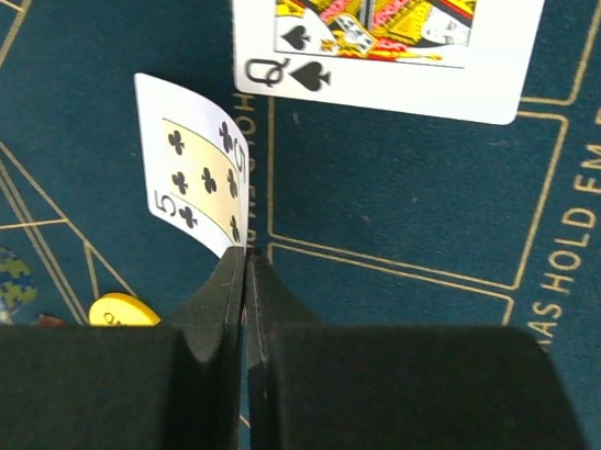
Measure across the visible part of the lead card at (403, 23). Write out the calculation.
Real size ≈ 8.8 cm
Edges: (234, 23), (537, 23)
Size in the image = 537 - 234 = 303 px
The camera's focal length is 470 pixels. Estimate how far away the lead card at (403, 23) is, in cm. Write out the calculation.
Depth = focal length × real size / size in the image = 470 × 8.8 / 303 = 13.7 cm
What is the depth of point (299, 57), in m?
0.152
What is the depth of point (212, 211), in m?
0.180
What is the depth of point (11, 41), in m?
0.203
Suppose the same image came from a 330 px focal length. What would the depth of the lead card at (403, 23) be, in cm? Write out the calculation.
Depth = focal length × real size / size in the image = 330 × 8.8 / 303 = 9.6 cm
